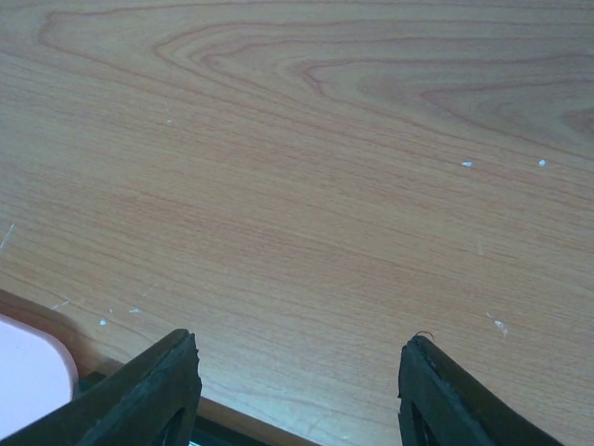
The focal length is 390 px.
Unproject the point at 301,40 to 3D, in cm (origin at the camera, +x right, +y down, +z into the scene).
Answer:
(0.3, -10.6, 22.3)

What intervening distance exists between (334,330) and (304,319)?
0.017 metres

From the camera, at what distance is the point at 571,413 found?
0.188m

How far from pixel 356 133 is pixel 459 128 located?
5.4 cm

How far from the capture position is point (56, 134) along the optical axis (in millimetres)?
258

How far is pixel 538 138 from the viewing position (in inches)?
7.63

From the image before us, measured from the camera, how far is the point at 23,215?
26.2cm

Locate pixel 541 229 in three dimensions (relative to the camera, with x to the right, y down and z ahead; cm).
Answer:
(12.3, 0.3, 19.3)

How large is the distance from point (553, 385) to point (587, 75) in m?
0.156

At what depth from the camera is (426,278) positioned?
0.670 feet

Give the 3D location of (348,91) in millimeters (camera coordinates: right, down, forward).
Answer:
(29, -74, 216)

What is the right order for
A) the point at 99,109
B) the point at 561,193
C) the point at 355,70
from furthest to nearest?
the point at 99,109 > the point at 355,70 > the point at 561,193

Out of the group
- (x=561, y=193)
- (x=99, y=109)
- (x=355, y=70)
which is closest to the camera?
(x=561, y=193)

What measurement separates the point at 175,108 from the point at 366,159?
0.122m

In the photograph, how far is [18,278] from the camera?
10.28 inches

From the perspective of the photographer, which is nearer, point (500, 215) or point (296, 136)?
point (500, 215)

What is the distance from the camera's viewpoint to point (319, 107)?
8.63 inches

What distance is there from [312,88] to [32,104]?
197 millimetres

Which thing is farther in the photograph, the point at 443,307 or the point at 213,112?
the point at 213,112

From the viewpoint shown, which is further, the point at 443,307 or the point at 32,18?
the point at 32,18

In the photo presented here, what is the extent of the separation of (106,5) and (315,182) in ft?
0.612

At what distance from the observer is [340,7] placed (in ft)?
0.715

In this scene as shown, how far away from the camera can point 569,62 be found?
0.628 ft
